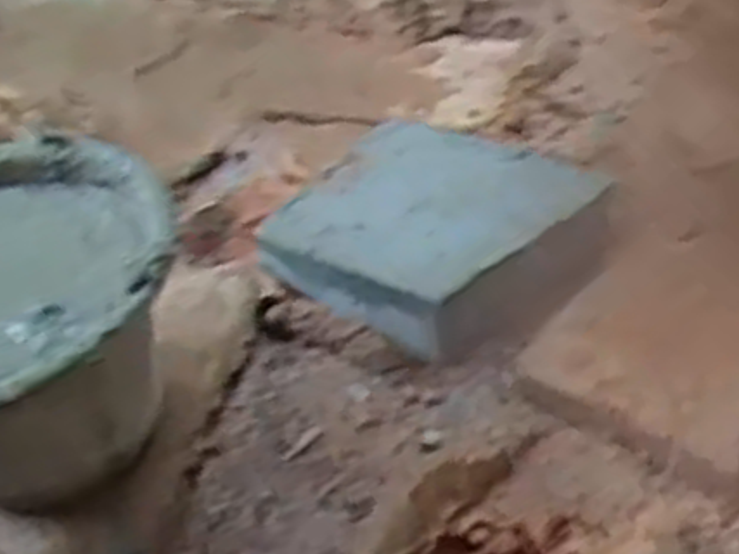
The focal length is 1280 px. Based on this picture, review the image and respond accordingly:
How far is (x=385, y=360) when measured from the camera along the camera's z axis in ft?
3.35

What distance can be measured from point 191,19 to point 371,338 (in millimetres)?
712

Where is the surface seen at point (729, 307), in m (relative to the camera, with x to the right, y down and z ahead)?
(0.279, 0.023, 0.979)

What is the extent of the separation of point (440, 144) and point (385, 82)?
0.25 metres

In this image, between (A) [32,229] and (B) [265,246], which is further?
(B) [265,246]

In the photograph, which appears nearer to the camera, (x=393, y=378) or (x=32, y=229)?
(x=32, y=229)

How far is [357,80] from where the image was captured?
1.41 meters

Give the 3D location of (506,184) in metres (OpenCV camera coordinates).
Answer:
(0.115, -0.078, 1.067)

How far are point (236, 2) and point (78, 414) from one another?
2.845 feet

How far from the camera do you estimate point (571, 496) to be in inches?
36.14

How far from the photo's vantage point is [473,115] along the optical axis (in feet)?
4.32

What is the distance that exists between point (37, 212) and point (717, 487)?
517 millimetres

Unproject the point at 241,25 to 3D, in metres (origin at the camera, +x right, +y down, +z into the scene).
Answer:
(-0.157, -0.309, 1.573)

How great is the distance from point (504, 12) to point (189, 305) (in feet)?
2.02

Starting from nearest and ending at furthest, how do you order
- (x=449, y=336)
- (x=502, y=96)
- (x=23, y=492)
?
1. (x=23, y=492)
2. (x=449, y=336)
3. (x=502, y=96)

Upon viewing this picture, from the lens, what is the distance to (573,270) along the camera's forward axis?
1.05 meters

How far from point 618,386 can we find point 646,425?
0.04m

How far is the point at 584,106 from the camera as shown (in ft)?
4.26

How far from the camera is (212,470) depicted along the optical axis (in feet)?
3.10

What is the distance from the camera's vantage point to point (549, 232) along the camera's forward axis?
1.02 meters

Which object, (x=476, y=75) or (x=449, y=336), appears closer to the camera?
(x=449, y=336)

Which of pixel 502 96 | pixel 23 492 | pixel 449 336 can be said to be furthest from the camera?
pixel 502 96

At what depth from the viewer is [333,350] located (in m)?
1.04
